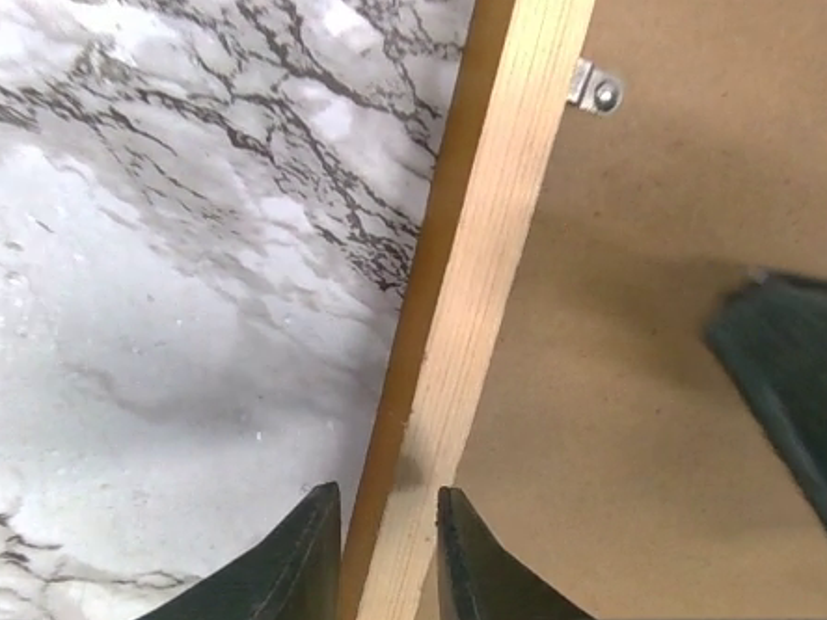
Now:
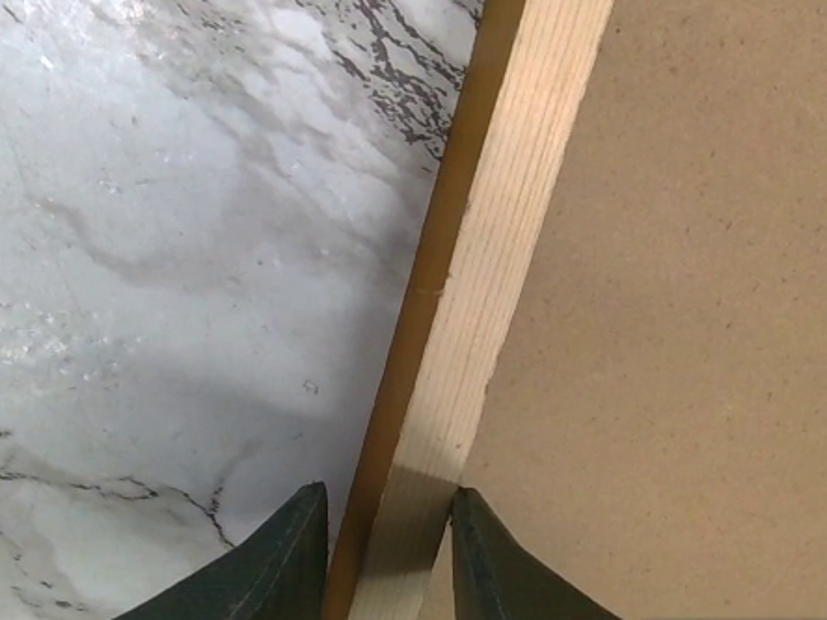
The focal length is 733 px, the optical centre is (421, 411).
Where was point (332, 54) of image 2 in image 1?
[313, 228]
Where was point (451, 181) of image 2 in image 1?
[419, 328]
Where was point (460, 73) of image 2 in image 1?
[421, 229]
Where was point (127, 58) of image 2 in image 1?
[142, 250]
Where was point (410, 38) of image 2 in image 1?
[379, 207]
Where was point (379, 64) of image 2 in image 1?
[354, 231]
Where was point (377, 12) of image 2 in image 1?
[350, 190]
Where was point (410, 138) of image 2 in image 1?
[383, 286]
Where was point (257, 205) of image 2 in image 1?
[256, 352]
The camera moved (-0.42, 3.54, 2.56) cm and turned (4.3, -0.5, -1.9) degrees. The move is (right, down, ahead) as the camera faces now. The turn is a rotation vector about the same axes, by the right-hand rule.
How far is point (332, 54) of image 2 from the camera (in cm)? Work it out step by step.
In image 1: (313, 228)
Lens distortion: small
Corrected for the turn = (313, 228) rotated by (-4.3, 0.5, 1.9) degrees = (326, 282)
Disparity in y = 282 − 54 = 228 px
Pixels from centre = 282 − 411 = -129 px
Depth = (focal length × move down − pixels from centre × move ahead) / disparity = (733 × 3.54 − (-129) × 2.56) / 228 = (2594.82 − (-330.24)) / 228 = 2925.06 / 228 = 12.8 cm
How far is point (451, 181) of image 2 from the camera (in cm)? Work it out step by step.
In image 1: (419, 328)
Lens distortion: small
Corrected for the turn = (419, 328) rotated by (-4.3, 0.5, 1.9) degrees = (427, 383)
Disparity in y = 383 − 181 = 202 px
Pixels from centre = 383 − 411 = -28 px
Depth = (focal length × move down − pixels from centre × move ahead) / disparity = (733 × 3.54 − (-28) × 2.56) / 202 = (2594.82 − (-71.68)) / 202 = 2666.5 / 202 = 13.2 cm
